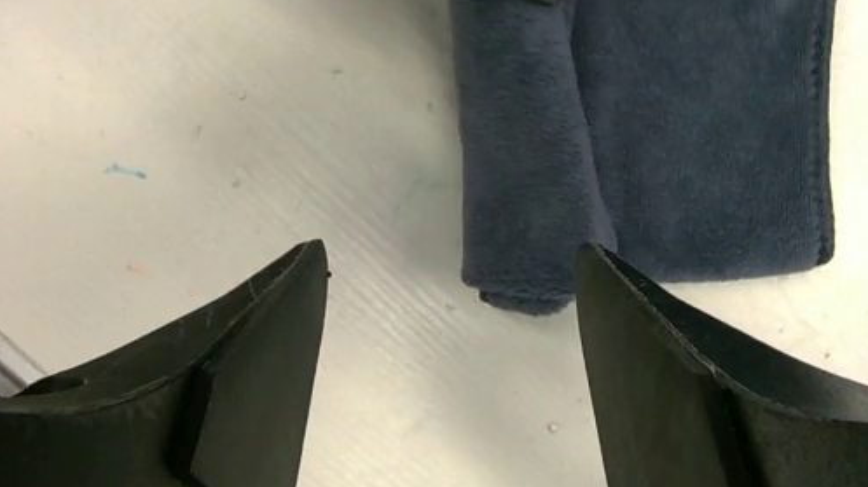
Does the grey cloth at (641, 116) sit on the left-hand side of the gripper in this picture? nope
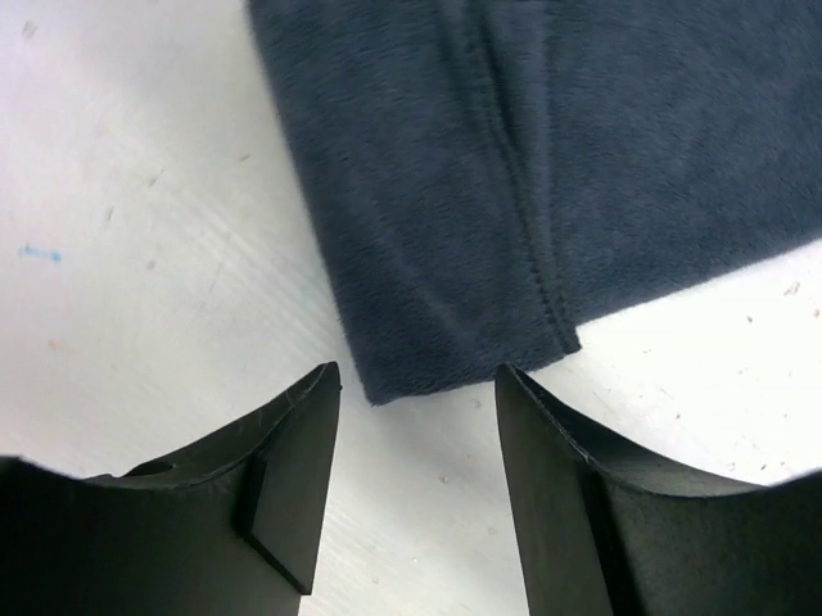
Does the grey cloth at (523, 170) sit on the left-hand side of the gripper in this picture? nope
